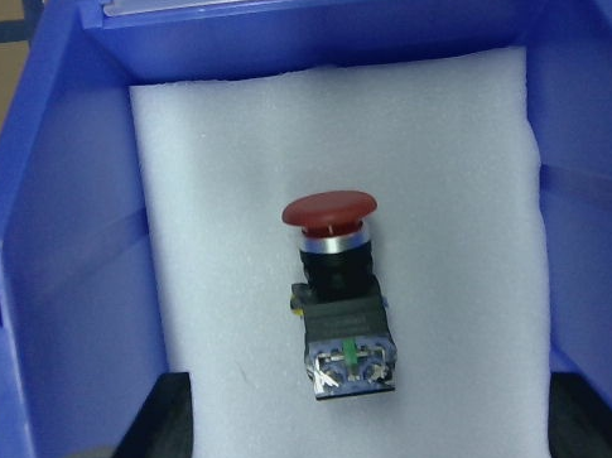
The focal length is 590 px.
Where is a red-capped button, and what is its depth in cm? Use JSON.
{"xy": [324, 215], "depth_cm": 22.2}
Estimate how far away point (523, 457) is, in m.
0.269
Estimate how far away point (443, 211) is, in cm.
25.6
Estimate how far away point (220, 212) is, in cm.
25.4
